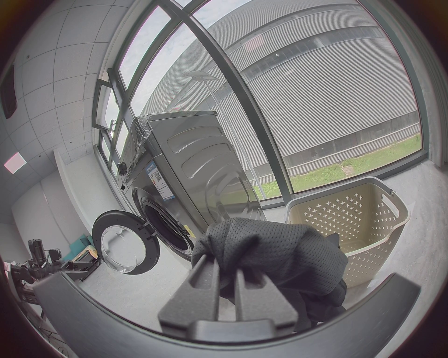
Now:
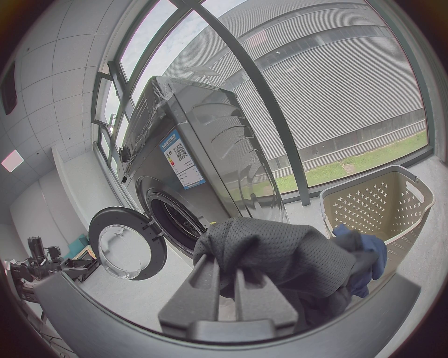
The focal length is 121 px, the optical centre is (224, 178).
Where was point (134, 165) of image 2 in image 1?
[130, 178]
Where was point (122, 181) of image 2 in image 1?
[121, 188]
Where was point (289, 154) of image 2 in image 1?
[272, 163]
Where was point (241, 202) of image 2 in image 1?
[206, 210]
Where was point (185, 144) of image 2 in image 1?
[160, 171]
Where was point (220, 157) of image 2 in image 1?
[189, 177]
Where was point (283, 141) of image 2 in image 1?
[265, 151]
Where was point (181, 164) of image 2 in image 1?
[159, 184]
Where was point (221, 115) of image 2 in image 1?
[195, 139]
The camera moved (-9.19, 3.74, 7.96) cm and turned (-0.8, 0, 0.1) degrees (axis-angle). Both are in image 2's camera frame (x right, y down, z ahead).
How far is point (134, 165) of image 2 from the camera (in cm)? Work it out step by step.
In image 1: (130, 178)
Lens distortion: too large to triangulate
Depth by eye ≈ 32.9 cm
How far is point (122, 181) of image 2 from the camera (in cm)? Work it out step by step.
In image 1: (121, 188)
Lens distortion: too large to triangulate
Depth by eye ≈ 48.9 cm
